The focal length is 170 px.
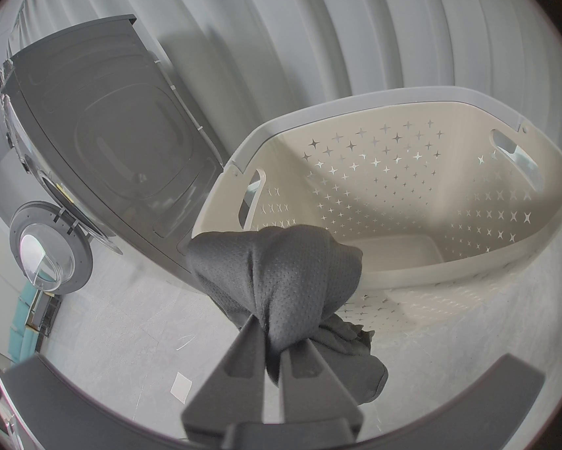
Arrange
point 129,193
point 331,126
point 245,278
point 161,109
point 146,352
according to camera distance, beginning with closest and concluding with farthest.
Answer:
1. point 245,278
2. point 331,126
3. point 129,193
4. point 161,109
5. point 146,352

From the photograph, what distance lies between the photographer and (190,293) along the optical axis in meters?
0.545

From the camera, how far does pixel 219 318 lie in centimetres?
44.7

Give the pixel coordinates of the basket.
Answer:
(373,102)

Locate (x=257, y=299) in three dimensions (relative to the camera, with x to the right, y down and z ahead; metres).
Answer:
(-0.010, 0.032, 0.070)

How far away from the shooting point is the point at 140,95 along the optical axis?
0.881 ft

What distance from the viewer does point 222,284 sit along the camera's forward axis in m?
0.083

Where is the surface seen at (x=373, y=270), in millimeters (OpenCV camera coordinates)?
(231, 112, 393)

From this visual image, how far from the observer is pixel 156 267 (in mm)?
373

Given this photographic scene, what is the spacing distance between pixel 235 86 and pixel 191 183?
15.49 inches

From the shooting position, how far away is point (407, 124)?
21.3cm

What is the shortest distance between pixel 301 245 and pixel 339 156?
0.258 metres

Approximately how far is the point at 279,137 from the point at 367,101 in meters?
0.150

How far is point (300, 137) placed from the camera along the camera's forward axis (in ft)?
0.871

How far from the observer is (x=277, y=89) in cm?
49.5

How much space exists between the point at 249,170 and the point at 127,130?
0.329 meters

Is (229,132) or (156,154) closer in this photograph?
(156,154)

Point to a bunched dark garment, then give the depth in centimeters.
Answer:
(277, 275), 7.0 centimeters

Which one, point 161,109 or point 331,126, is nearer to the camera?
point 331,126
